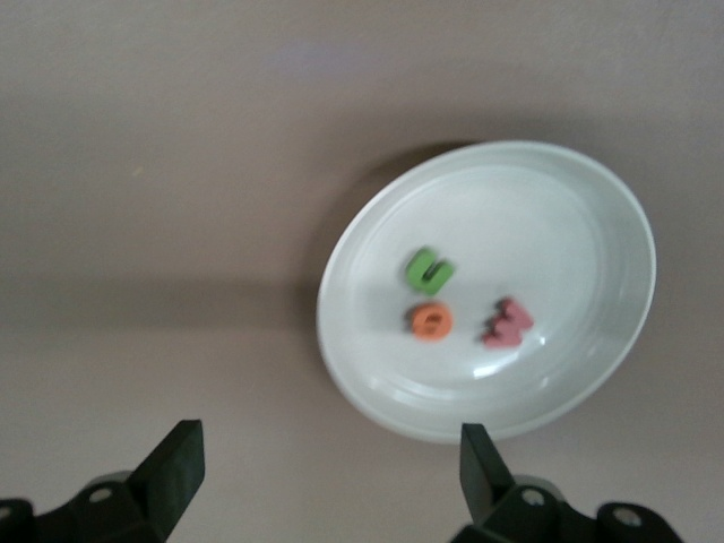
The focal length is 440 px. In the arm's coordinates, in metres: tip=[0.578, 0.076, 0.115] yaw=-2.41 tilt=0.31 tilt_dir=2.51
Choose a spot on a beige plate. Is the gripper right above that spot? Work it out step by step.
Beige plate: pixel (587, 215)
Going straight down, the gripper lands at: (332, 308)
Gap right in the image: about 0.145 m
Gap up in the image: about 0.050 m
Image right, in the arm's axes = (cos(yaw), sin(yaw)) = (cos(-2.41), sin(-2.41)) = (-0.744, -0.668)
Image up, in the arm's axes = (-sin(yaw), cos(yaw)) = (0.668, -0.744)
Move = gap right * image right + gap up * image up = 0.145 * (-0.744, -0.668) + 0.050 * (0.668, -0.744) = (-0.074, -0.134) m
Target = tip + move = (0.578, 0.076) + (-0.074, -0.134) = (0.504, -0.058) m
Distance to move = sqrt((-0.074)^2 + (-0.134)^2) = 0.153 m
Lined up (within 0.02 m)? 0.153 >= 0.02, so no
